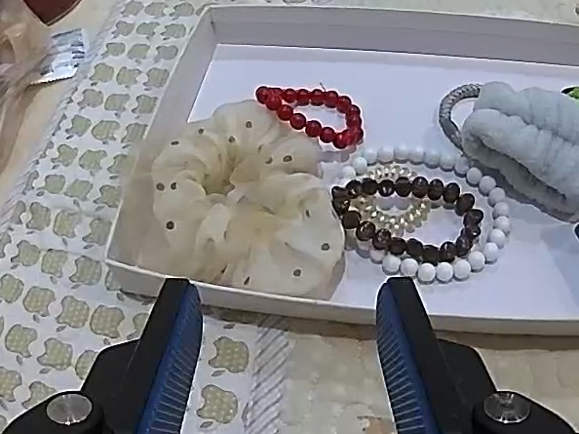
> If this photo were mirrored side-to-side, on which side of centre would the grey scrunchie near 536,139 be: right or left?
left
> Which side of the cream scrunchie near 244,210, left or right from the camera's view, can a gripper come in from sideways with no risk of bumping the grey scrunchie near 536,139?
left
